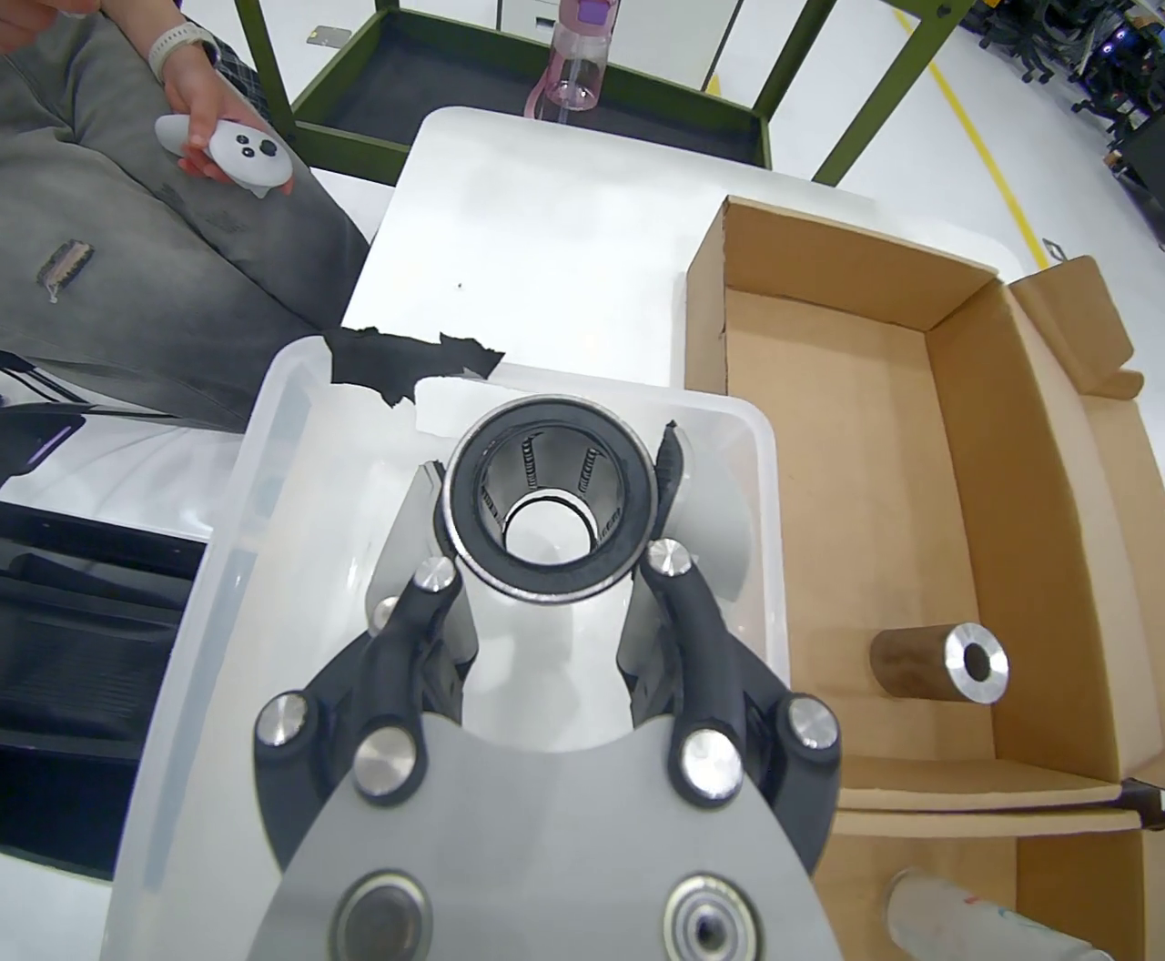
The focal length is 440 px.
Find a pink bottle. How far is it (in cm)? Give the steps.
Location: (574, 54)
Edge pixels: (550, 51), (605, 69)
Span in the image = √((605 − 550)² + (69 − 51)²) = 58 px
True span ≈ 7.5 cm
Distance = focal length × true span ÷ span in the image = 440 × 7.5 ÷ 58 = 56.9 cm
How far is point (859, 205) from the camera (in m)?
0.388
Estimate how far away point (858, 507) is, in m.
0.275
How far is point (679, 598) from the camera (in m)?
0.082
